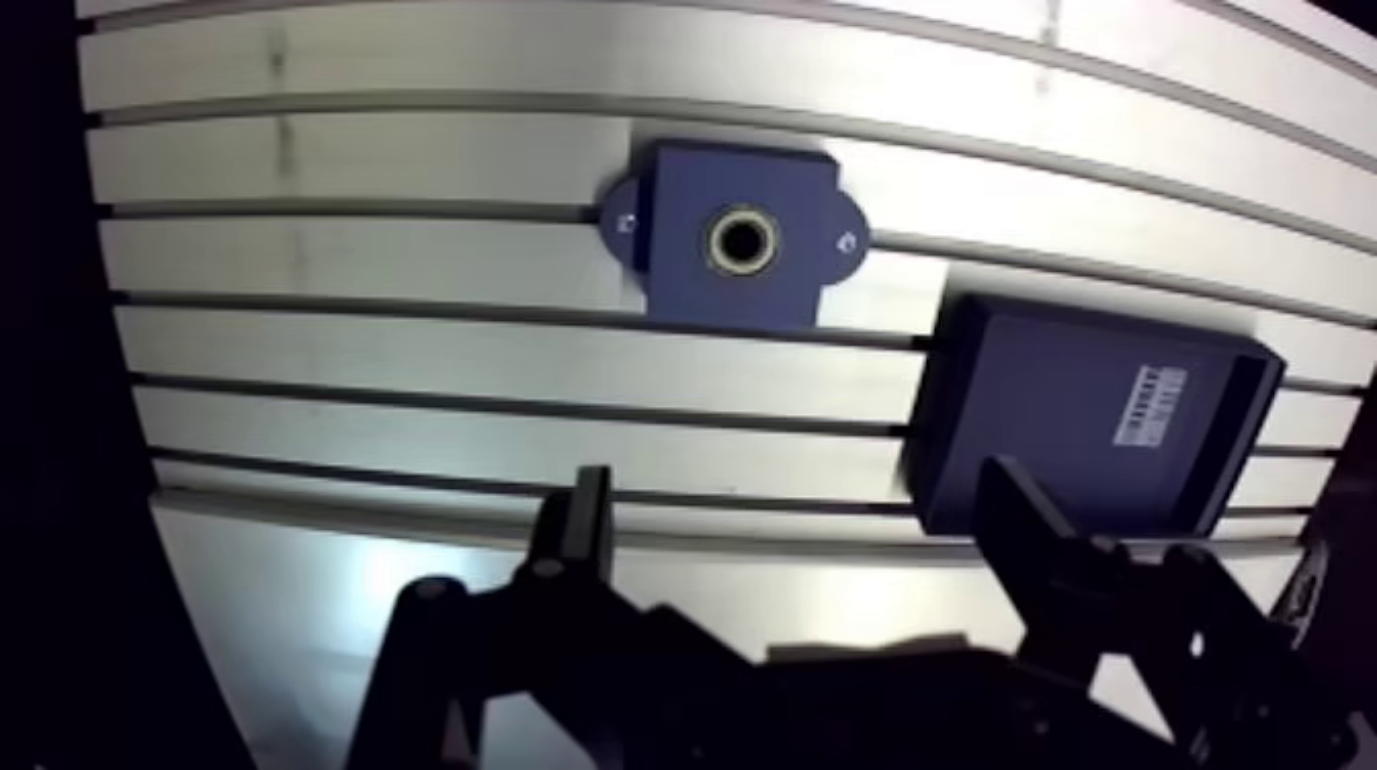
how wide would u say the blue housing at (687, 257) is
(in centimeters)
around 7.7 centimeters
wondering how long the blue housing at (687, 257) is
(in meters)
around 0.120 meters
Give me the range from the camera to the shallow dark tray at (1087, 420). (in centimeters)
around 38.5 centimeters
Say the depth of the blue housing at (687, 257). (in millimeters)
around 325 millimeters
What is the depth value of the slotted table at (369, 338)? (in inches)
around 14.6 inches
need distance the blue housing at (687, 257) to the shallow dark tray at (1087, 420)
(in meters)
around 0.241 meters
